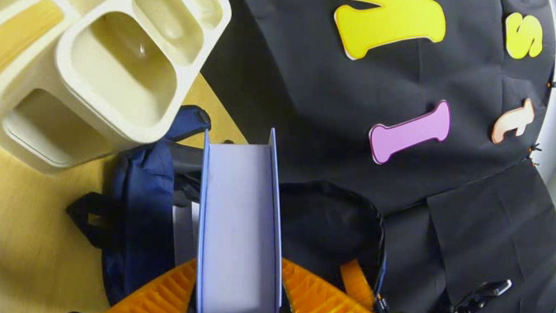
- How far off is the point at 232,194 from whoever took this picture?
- 0.121 m
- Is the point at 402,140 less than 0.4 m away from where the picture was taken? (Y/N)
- N
